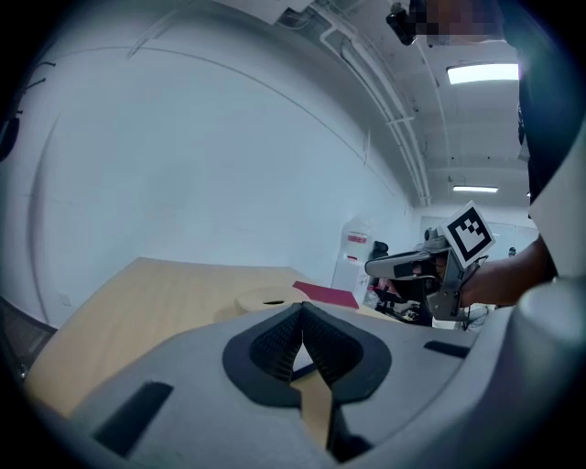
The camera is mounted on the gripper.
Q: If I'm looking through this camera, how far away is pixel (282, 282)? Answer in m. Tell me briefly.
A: 0.720 m, roughly.
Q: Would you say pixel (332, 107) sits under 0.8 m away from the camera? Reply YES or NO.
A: NO
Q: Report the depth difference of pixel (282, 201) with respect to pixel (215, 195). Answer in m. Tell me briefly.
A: 0.265 m behind.
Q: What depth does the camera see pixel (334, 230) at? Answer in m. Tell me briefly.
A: Roughly 1.354 m from the viewpoint.
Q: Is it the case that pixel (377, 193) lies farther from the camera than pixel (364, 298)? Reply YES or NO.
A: YES
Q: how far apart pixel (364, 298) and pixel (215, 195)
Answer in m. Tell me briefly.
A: Around 1.873 m.
